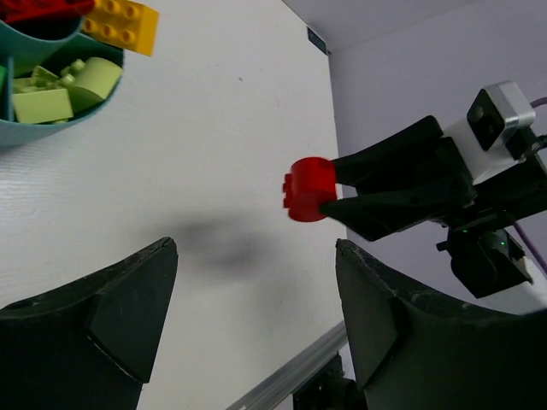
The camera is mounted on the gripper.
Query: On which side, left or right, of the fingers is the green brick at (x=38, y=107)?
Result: left
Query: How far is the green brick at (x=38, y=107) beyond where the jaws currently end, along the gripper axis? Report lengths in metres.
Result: about 0.099 metres
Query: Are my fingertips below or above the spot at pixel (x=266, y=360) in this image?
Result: above
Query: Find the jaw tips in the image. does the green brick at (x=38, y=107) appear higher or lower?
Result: higher
